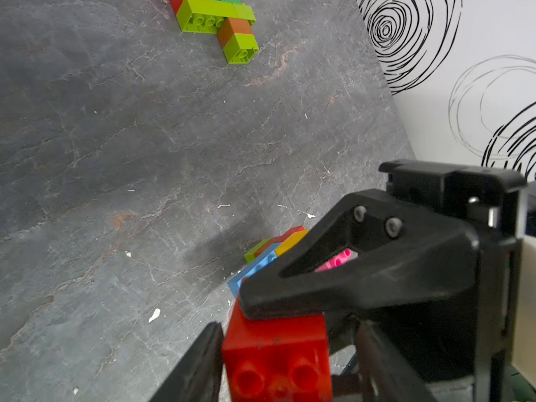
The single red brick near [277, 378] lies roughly 1.1 centimetres from the fingertips.
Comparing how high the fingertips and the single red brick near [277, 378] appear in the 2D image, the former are higher.
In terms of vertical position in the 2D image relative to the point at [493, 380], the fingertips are further up.
